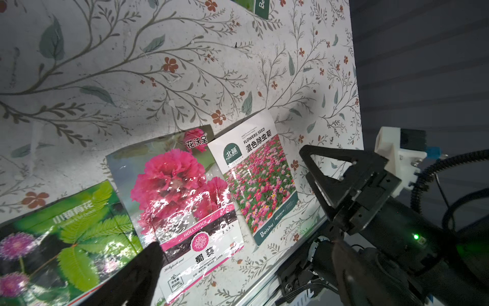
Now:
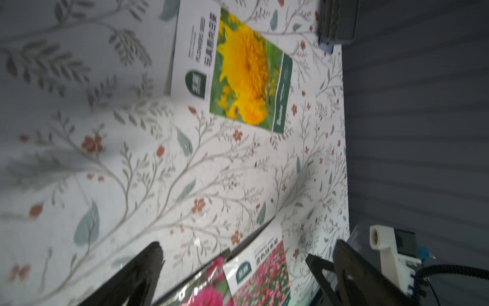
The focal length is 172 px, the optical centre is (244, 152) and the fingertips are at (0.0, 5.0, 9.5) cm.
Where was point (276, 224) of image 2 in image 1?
[267, 115]
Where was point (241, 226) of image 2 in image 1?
[222, 106]
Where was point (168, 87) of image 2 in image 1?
out of view
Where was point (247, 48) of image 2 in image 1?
out of view
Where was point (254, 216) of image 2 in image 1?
[239, 103]
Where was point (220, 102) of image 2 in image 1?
out of view
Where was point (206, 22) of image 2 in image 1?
out of view
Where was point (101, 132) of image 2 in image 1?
out of view
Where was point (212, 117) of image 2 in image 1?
out of view
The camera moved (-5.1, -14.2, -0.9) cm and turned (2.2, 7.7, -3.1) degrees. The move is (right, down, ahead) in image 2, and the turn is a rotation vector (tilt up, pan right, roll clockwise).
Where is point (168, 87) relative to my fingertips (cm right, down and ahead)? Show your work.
In image 1: out of view, so can't triangulate
Estimated depth ≈ 16.0 cm
Right of the camera ≈ -7.1 cm
Down from the camera ≈ -5.7 cm
From the fingertips = (right, down, depth) − fingertips = (-7.1, -5.7, 16.0) − (0.0, 5.0, 9.5) = (-7.1, -10.7, 6.5) cm
Would closing now pinch that exact spot? no
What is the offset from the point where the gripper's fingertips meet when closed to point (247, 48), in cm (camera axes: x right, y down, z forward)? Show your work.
In image 1: out of view, so can't triangulate
Estimated depth ≈ 21.6 cm
Right of the camera ≈ 0.4 cm
Down from the camera ≈ -12.4 cm
From the fingertips = (right, down, depth) − fingertips = (0.4, -12.4, 21.6) − (0.0, 5.0, 9.5) = (0.4, -17.4, 12.1) cm
Would closing now pinch that exact spot? no
